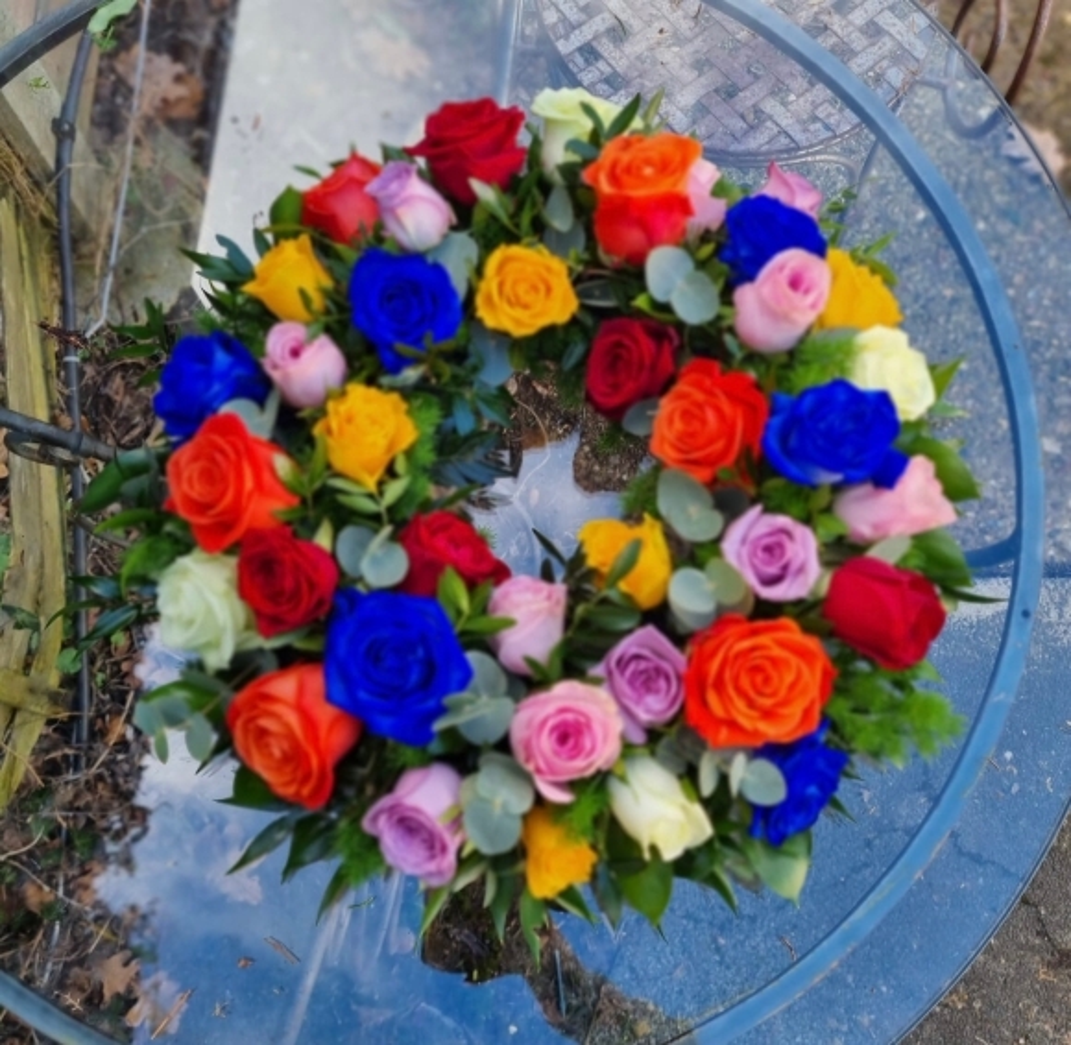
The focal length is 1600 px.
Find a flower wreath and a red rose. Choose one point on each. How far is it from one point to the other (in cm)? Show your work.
Flower wreath: at (615, 630), depth ≈ 72.1 cm
Red rose: at (883, 612), depth ≈ 68.3 cm
Offset across the image ≈ 11.3 cm
Depth offset = 72.1 − 68.3 = 3.8 cm
Straight-line distance = √(offset across the image² + depth offset²) = √(11.3² + 3.8²) = 11.9 cm
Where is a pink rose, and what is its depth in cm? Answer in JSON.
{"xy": [896, 504], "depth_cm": 71.4}
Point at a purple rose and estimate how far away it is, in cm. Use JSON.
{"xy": [420, 824], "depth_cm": 69.0}
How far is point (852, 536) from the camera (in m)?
0.732
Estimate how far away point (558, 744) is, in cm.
67.9
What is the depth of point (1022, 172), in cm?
95.6
